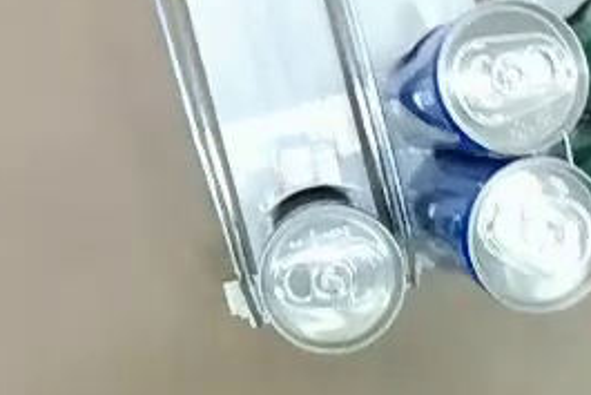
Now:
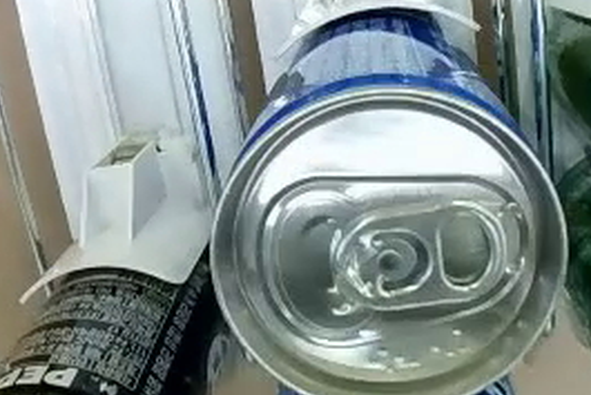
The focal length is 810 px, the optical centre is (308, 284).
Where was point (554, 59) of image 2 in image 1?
hidden
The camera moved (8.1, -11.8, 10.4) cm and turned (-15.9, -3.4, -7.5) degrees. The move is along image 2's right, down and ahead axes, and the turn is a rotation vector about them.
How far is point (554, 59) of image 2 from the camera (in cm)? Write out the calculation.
Same point in image 1: hidden, so can't triangulate
Depth by eye: about 21.4 cm
